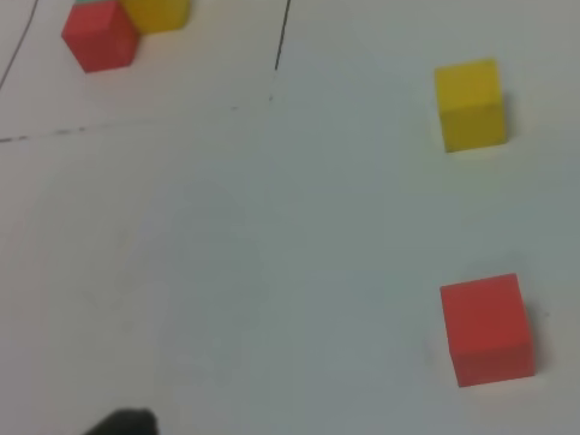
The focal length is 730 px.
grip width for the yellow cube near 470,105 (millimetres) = 39
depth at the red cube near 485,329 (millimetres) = 365
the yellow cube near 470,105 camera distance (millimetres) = 455
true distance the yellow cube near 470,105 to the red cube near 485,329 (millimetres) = 158
